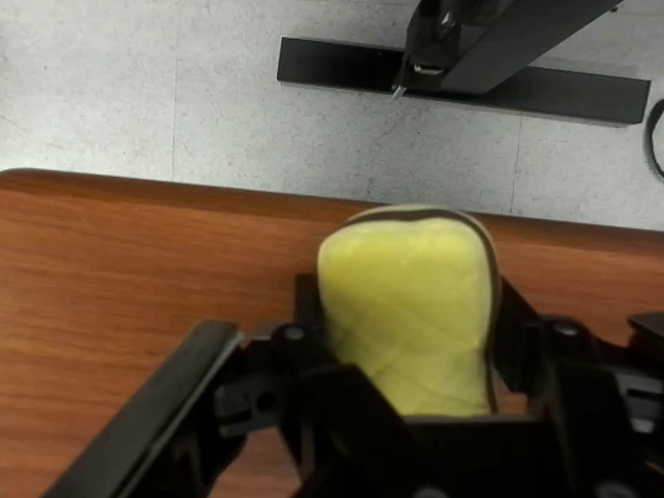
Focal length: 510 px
Prompt: How much distance separates the camera from the surface at (x=389, y=114)? Tell me briefly.
Response: Close to 88 cm.

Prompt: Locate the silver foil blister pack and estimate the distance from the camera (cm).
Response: I can't answer that: there isn't a silver foil blister pack in the photo.

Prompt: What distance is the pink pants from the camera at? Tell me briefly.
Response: This photo doesn't show any pink pants.

Prompt: Report the depth value at the surface at (x=85, y=401). Tell me briefly.
Response: The surface at (x=85, y=401) sits about 19 cm away.

